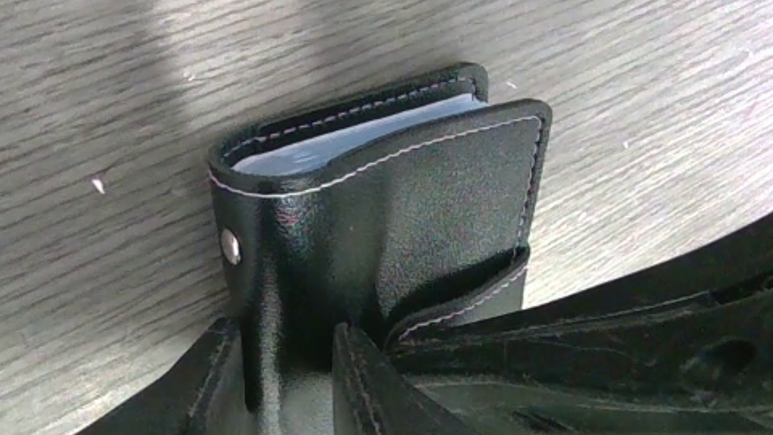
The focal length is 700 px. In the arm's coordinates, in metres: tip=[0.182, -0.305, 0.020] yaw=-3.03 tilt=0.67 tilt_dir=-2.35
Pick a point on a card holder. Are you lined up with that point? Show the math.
Card holder: at (403, 194)
Where the gripper would land if it went straight down: (281, 337)
Error right in the picture: about 0.021 m
Error up in the picture: about 0.033 m
Picture right, in the arm's axes = (cos(yaw), sin(yaw)) = (cos(-3.03), sin(-3.03)) = (-0.994, -0.111)
Picture up, in the arm's axes = (-sin(yaw), cos(yaw)) = (0.111, -0.994)
Move = error right * picture right + error up * picture up = 0.021 * (-0.994, -0.111) + 0.033 * (0.111, -0.994) = (-0.017, -0.035) m
Target = tip + move = (0.182, -0.305) + (-0.017, -0.035) = (0.165, -0.340) m
Distance to move = sqrt((-0.017)^2 + (-0.035)^2) = 0.039 m
Lined up (within 0.02 m)? 0.039 >= 0.02, so no
